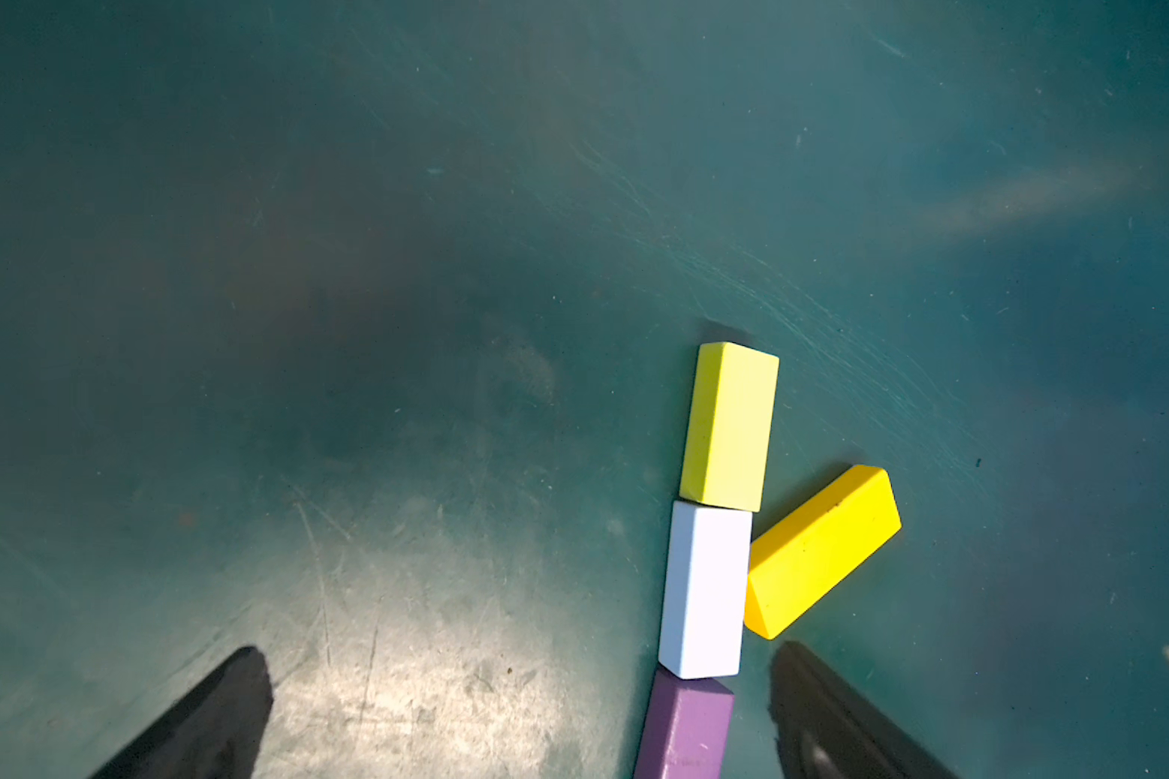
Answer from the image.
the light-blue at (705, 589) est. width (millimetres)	32
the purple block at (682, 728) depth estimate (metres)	0.186
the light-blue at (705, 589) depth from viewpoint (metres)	0.190
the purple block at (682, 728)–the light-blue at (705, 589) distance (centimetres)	4.7
